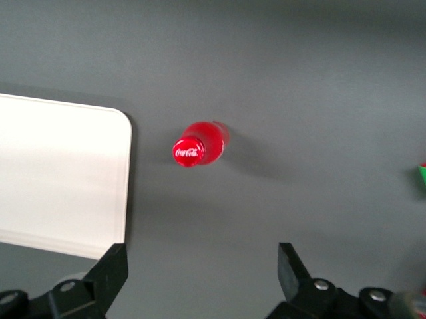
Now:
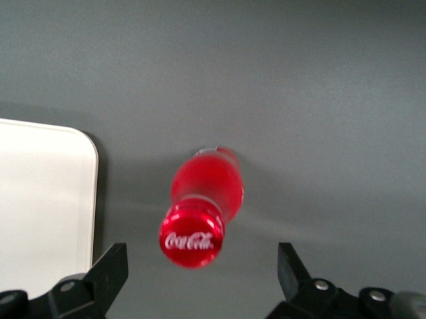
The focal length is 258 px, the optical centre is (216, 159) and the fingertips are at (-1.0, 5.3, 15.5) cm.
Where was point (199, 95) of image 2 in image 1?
[201, 85]
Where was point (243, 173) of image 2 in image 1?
[233, 140]
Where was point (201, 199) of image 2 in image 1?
[194, 136]
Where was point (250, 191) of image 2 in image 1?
[238, 153]
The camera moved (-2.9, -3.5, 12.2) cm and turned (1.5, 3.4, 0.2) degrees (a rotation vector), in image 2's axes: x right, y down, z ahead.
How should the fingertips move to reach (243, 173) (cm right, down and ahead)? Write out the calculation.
Match in image 1: (233, 140)
Lens distortion: small
Corrected for the turn = (233, 140) rotated by (-1.5, -3.4, -0.2) degrees = (218, 147)
Parallax in y = 147 - 173 = -26 px
Pixels from centre = 147 - 159 = -12 px
Depth = (focal length * move down - pixels from centre * move ahead) / parallax = (258 * (-3.5) - (-12) * 12.2) / (-26) = (-903 - (-146.4)) / (-26) = -756.6 / (-26) = 29.1 cm
Right of the camera = (x - centre x) * depth / focal length = (243 - 216) * 29.1 / 258 = 3.0 cm
Down from the camera = (y - centre y) * depth / focal length = (173 - 159) * 29.1 / 258 = 1.6 cm
From the fingertips = (right, down, depth) - fingertips = (3.0, 1.6, 29.1) - (-1.0, 5.3, 15.5) = (4.0, -3.7, 13.6) cm
Between the fingers? no
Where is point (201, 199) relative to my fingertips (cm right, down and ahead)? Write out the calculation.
Match in image 1: (194, 136)
Lens distortion: small
Corrected for the turn = (194, 136) rotated by (-1.5, -3.4, -0.2) degrees = (178, 143)
Parallax in y = 143 - 199 = -56 px
Pixels from centre = 143 - 159 = -16 px
Depth = (focal length * move down - pixels from centre * move ahead) / parallax = (258 * (-3.5) - (-16) * 12.2) / (-56) = (-903 - (-195.2)) / (-56) = -707.8 / (-56) = 12.6 cm
Right of the camera = (x - centre x) * depth / focal length = (201 - 216) * 12.6 / 258 = -0.7 cm
Down from the camera = (y - centre y) * depth / focal length = (199 - 159) * 12.6 / 258 = 2.0 cm
From the fingertips = (right, down, depth) - fingertips = (-0.7, 2.0, 12.6) - (-1.0, 5.3, 15.5) = (0.3, -3.3, -2.9) cm
Between the fingers? no
